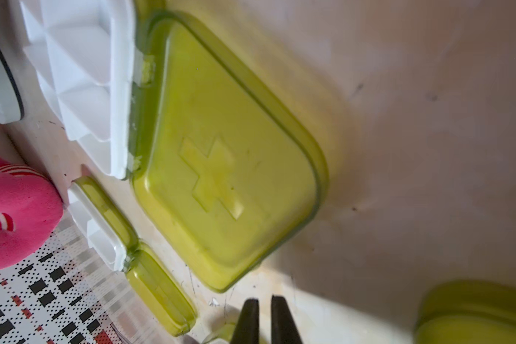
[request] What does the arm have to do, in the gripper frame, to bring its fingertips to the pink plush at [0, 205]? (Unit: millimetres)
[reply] left: 266 mm; down: 48 mm; forward: 148 mm
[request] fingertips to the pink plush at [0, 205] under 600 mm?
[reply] yep
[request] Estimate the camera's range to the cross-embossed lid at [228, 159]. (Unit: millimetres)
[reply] roughly 90 mm
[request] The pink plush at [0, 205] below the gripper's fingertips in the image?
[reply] nope
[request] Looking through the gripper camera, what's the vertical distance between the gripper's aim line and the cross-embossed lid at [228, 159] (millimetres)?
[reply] up: 53 mm
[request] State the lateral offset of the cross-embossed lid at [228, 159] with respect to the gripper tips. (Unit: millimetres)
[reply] left: 13 mm
